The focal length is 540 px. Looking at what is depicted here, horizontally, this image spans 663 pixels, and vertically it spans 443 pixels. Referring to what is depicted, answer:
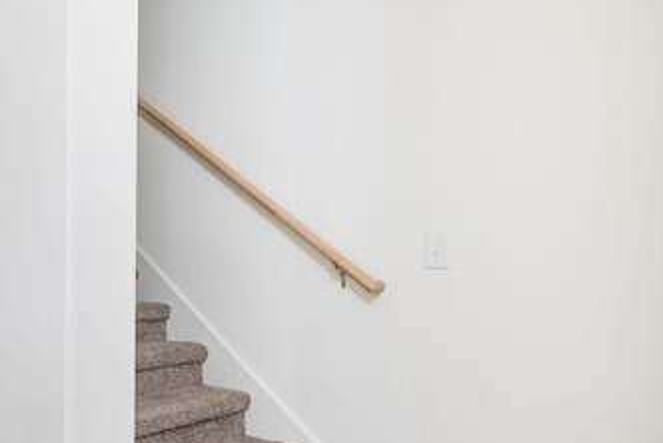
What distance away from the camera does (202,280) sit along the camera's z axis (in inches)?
90.5

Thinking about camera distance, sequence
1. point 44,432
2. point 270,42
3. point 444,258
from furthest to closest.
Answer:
point 270,42 → point 444,258 → point 44,432

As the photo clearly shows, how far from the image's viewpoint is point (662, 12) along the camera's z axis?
1571mm

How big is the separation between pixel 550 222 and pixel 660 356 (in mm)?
438

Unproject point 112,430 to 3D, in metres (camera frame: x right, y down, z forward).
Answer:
(-0.45, 0.43, 1.03)

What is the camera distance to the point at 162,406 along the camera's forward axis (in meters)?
1.79

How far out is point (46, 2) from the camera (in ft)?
3.55

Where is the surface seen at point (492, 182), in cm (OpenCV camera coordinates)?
(47, -10, 176)

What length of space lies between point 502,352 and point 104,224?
47.7 inches

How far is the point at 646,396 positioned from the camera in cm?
148

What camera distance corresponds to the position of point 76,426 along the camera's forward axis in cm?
96

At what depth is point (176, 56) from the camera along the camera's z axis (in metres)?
2.52

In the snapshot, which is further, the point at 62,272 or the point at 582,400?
the point at 582,400

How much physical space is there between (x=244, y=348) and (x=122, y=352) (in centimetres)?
111

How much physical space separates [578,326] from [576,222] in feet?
0.94

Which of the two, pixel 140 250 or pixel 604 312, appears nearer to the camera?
pixel 604 312

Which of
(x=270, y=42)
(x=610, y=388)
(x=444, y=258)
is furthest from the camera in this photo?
(x=270, y=42)

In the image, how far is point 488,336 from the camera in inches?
67.3

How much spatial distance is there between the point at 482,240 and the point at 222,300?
3.49 ft

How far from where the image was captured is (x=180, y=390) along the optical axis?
6.74ft

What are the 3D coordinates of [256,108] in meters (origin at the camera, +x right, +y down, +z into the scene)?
(-0.32, -0.44, 2.26)

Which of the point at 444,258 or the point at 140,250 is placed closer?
the point at 444,258

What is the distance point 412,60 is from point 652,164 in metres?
0.77
